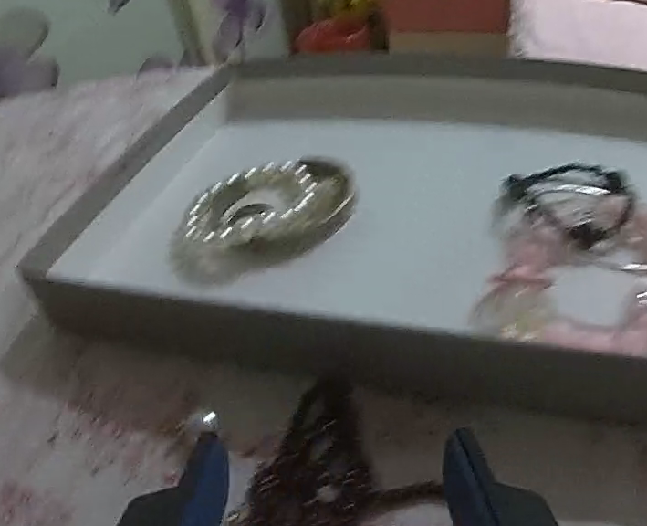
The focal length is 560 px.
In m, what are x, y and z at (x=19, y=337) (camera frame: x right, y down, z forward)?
(-0.140, 0.032, 0.229)

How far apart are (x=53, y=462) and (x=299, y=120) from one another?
0.779ft

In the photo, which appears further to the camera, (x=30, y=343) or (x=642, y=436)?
(x=30, y=343)

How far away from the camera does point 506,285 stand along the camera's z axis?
0.616 feet

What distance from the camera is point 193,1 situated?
1.51m

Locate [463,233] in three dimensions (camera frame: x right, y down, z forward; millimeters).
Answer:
(58, -13, 228)

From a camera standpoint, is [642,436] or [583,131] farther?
[583,131]

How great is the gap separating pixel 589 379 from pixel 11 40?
1.21 metres

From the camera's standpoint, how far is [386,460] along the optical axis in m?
0.16

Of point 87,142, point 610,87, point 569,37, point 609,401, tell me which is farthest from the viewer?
point 569,37

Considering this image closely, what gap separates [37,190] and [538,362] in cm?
33.1

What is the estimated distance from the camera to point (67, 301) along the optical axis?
20.6 cm

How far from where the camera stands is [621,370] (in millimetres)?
131

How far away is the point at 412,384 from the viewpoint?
0.17 m

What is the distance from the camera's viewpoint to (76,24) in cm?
114.0

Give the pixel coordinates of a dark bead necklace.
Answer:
(313, 490)

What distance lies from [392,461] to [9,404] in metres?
0.16

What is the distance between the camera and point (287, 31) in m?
2.13
